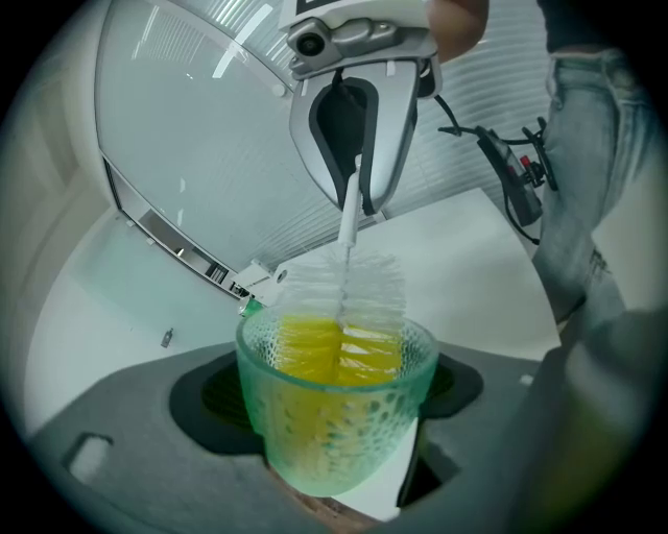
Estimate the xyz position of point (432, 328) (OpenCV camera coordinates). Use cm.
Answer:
(15.6, 10.4, 21.2)

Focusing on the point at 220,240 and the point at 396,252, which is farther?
the point at 220,240

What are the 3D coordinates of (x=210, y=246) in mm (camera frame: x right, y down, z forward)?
(-817, -100, 894)

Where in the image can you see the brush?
(344, 301)

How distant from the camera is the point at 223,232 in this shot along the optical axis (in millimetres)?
743

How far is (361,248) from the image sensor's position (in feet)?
1.41

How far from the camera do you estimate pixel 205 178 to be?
49.1 centimetres

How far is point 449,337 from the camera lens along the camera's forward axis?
0.620 ft

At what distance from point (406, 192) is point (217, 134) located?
621 millimetres

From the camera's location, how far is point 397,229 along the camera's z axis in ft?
1.25

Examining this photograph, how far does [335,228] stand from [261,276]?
50.8cm

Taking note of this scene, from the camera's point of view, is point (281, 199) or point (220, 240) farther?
point (220, 240)

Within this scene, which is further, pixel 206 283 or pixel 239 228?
pixel 206 283

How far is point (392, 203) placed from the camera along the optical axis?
0.46 meters

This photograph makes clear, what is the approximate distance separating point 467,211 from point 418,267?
0.566 feet

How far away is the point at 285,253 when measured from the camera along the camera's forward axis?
794mm

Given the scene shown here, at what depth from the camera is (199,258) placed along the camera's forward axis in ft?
16.77

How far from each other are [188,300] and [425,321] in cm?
222.0

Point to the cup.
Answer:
(333, 417)
